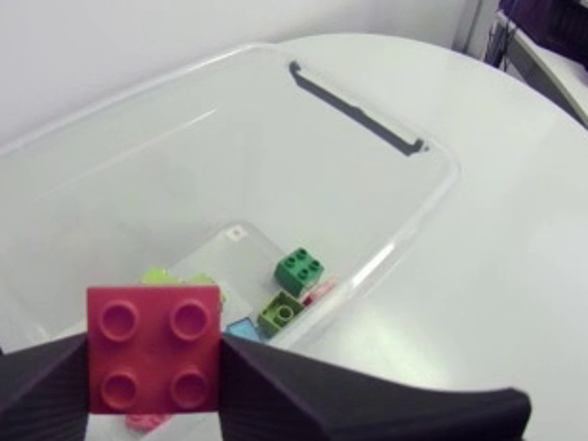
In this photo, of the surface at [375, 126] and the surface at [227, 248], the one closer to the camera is the surface at [375, 126].
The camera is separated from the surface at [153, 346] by 9 centimeters.
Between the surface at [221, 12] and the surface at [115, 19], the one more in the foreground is the surface at [115, 19].
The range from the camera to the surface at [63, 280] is 28 centimeters.
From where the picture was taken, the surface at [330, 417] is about 5 centimeters away.
